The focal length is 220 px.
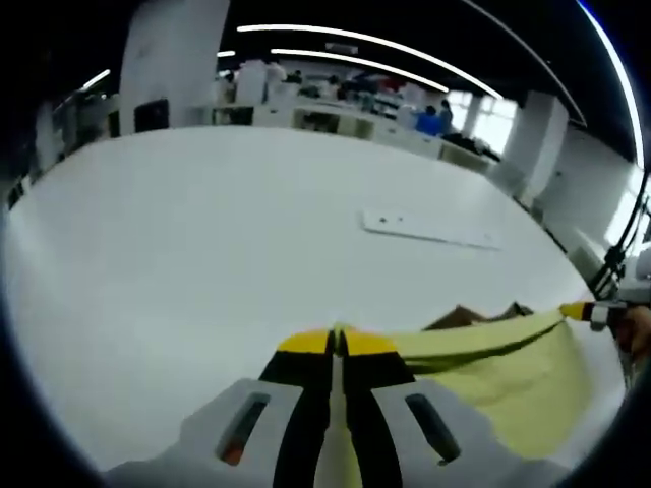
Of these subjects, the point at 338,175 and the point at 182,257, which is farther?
the point at 338,175

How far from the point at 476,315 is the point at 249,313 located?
218 mm

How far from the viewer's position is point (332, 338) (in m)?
0.10

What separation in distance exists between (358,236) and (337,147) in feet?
1.40

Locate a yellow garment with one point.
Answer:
(509, 371)

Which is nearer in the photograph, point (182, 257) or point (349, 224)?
point (182, 257)

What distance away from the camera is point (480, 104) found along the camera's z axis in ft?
12.38

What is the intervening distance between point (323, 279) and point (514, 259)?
35.8cm

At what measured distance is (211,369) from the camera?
11.1 cm

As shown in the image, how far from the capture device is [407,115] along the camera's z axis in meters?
2.27

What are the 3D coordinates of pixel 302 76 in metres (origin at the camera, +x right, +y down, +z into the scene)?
(-0.832, -4.300, 4.518)

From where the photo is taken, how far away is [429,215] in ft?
1.17

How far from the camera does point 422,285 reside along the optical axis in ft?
0.70

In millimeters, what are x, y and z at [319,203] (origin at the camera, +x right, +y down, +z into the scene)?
(-20, -51, 312)

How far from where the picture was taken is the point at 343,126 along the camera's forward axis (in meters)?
3.91

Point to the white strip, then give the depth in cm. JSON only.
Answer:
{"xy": [427, 230], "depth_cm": 30.9}

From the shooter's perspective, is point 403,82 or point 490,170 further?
point 403,82

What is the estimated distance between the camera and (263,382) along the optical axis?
61 millimetres

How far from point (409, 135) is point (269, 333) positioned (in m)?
2.24

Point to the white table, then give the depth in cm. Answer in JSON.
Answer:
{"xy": [183, 234], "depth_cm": 20.9}
